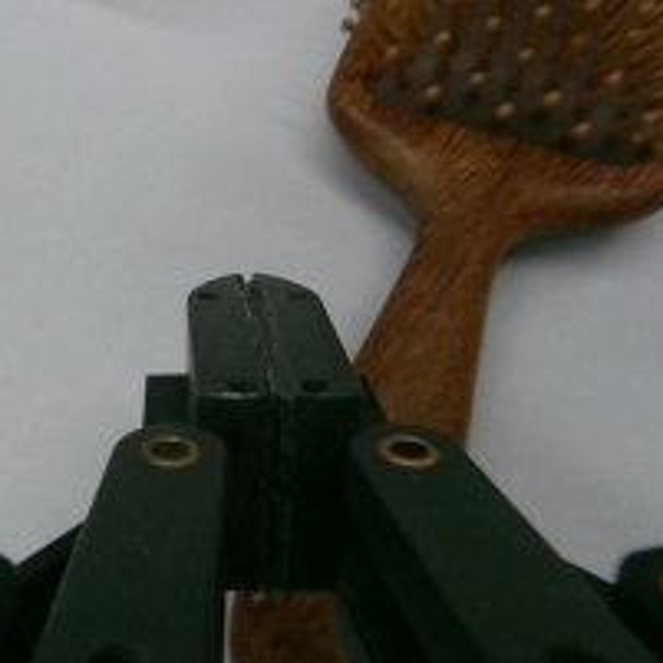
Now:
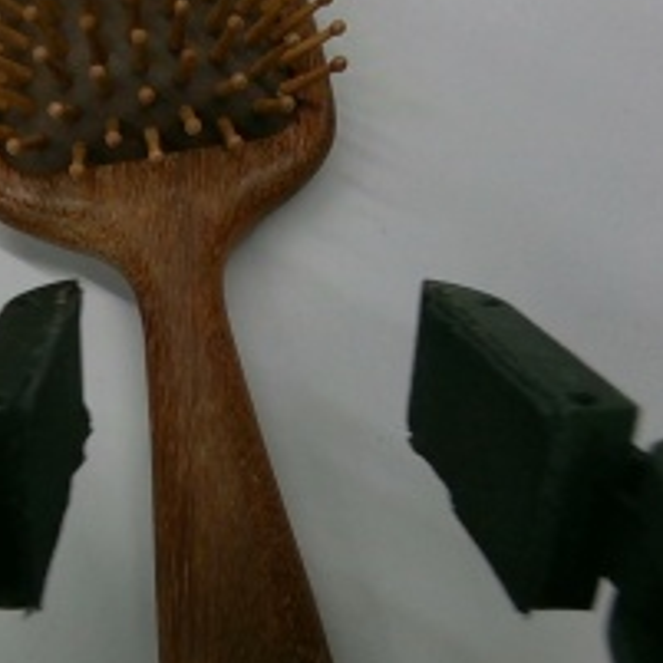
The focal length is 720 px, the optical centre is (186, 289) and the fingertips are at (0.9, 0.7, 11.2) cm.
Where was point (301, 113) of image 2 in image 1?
[649, 159]
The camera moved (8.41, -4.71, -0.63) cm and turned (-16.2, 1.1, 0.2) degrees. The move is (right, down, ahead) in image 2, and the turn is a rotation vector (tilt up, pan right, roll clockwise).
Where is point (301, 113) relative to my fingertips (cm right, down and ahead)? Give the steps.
In image 1: (649, 159)
Lens distortion: small
With the camera's turn undone = (649, 159) rotated by (16.2, -1.1, -0.2) degrees = (673, -67)
Disparity in x = 673 − 301 = 372 px
Pixels from centre = 673 − 186 = 487 px
Depth = (focal length × move right − pixels from centre × move ahead) / disparity = (720 × 8.41 − 487 × (-0.63)) / 372 = (6055.2 − (-306.81)) / 372 = 6362.01 / 372 = 17.1 cm
Right of the camera = (x − centre x) × depth / focal length = (301 − 186) × 17.1 / 720 = 2.7 cm
Down from the camera = (y − centre y) × depth / focal length = (113 − 289) × 17.1 / 720 = -4.2 cm
From the fingertips = (right, down, depth) − fingertips = (2.7, -4.2, 17.1) − (0.9, 0.7, 11.2) = (1.8, -4.9, 5.9) cm
Would closing now pinch that exact spot? no
